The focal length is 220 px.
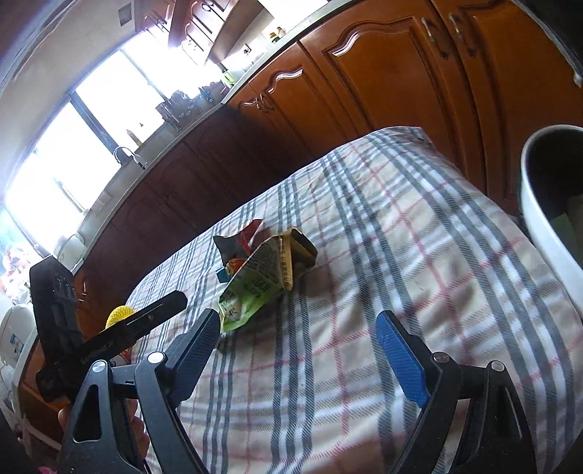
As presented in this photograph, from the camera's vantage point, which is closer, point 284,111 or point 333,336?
point 333,336

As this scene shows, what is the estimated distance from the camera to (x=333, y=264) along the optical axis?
188 mm

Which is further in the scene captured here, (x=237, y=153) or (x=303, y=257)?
(x=237, y=153)

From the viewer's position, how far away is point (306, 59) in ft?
1.809

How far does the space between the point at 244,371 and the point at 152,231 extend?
142.2 cm

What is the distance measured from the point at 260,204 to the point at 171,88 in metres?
2.107

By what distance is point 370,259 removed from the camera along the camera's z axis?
0.554 ft

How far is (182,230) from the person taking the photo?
1.354 m

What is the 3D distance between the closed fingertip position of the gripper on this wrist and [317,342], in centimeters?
3.7

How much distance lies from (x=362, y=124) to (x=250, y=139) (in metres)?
0.924

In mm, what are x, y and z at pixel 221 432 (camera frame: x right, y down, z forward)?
(-62, 150, 131)

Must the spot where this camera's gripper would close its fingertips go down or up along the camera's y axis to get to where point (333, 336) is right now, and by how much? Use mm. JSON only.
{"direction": "down", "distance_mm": 22}

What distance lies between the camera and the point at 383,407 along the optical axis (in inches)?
3.55

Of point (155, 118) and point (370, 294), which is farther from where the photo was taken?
point (155, 118)

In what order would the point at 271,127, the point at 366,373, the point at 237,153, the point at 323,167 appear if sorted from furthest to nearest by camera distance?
1. the point at 237,153
2. the point at 271,127
3. the point at 323,167
4. the point at 366,373

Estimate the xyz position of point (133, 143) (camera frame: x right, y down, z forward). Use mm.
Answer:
(-1389, -905, 1371)

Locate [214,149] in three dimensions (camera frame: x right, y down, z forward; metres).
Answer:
(-0.530, -0.653, 1.279)

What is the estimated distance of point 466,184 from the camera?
0.445 ft

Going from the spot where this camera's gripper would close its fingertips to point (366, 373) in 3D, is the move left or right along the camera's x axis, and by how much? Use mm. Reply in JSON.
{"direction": "right", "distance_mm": 40}

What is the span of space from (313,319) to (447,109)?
0.609 m

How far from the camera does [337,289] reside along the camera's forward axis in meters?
0.169

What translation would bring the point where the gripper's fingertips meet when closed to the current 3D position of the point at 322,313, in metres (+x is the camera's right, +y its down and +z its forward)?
(0.018, 0.010, 0.033)

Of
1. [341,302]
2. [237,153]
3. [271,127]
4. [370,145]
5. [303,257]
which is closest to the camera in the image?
[341,302]

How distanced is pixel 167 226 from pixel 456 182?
1.510m

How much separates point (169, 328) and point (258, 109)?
113.5 cm

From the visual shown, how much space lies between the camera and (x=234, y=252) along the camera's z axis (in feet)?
0.825

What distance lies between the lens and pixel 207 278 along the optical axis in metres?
0.303
